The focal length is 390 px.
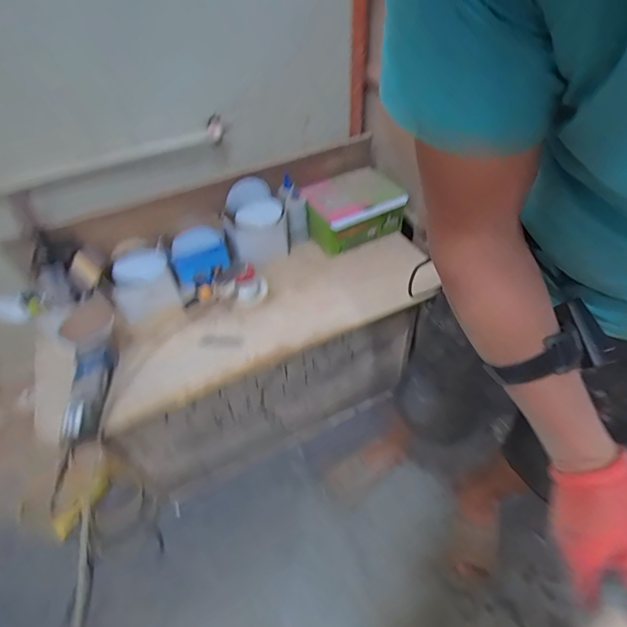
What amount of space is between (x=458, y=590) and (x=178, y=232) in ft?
3.766

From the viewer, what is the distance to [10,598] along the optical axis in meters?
0.988

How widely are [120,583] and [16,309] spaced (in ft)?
2.483

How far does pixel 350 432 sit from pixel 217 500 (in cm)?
41.7

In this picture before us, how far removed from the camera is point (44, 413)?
839 mm

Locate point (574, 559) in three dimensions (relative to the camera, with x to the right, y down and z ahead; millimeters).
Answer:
(226, 213, 340)

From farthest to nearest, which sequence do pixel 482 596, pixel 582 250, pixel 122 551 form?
pixel 122 551 > pixel 482 596 > pixel 582 250

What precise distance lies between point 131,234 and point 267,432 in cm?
64.9

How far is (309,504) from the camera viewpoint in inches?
43.20

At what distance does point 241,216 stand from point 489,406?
713mm

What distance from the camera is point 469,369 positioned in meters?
0.604

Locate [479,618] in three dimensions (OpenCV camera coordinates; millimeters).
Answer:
(383, 701, 905)

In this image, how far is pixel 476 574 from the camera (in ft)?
3.175

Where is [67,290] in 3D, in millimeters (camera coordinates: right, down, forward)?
(-558, -52, 892)

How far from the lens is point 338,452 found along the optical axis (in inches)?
45.68

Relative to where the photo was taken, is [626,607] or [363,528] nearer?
[626,607]

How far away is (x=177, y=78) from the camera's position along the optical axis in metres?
0.755

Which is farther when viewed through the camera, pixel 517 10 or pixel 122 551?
pixel 122 551

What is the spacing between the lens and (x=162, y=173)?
993mm

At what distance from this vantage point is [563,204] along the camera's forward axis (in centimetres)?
35.4

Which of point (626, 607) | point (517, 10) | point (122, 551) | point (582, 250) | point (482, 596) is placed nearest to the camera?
point (517, 10)

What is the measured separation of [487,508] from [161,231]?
42.77 inches
